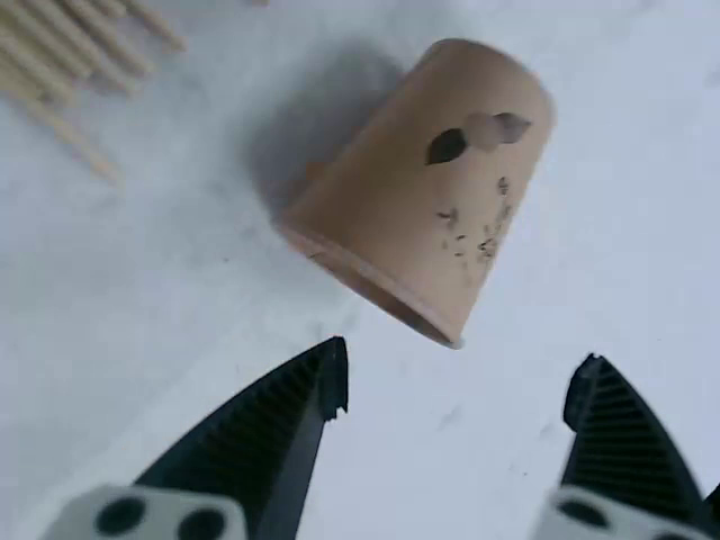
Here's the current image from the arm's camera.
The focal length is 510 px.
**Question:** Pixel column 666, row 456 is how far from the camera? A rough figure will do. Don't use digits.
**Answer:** eighty-nine millimetres

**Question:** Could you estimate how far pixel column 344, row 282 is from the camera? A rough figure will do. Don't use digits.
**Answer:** two hundred nine millimetres

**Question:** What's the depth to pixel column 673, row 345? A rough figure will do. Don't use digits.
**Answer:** three hundred twenty-nine millimetres

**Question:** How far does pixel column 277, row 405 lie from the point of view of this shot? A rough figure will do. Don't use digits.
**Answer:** one hundred four millimetres

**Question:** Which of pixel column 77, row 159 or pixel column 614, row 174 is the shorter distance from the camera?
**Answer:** pixel column 77, row 159

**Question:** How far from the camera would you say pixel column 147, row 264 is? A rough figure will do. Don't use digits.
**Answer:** one hundred seventy-nine millimetres

